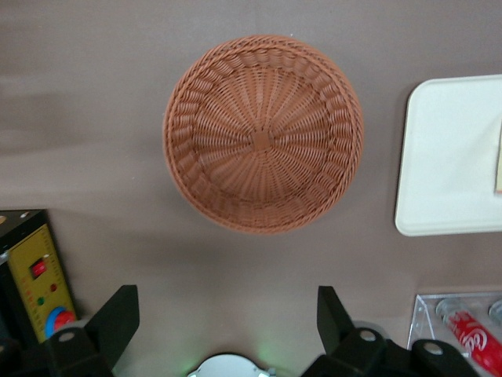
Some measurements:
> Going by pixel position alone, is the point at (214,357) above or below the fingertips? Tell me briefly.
The point at (214,357) appears below the fingertips in the picture.
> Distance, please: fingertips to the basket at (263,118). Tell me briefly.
Distance from the fingertips to the basket: 35.1cm.
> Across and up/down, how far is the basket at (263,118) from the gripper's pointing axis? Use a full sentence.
It's 3.1cm to the right and 11.4cm up in the gripper's frame.
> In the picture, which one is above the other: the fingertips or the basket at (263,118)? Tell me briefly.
In the picture, the basket at (263,118) is above the fingertips.
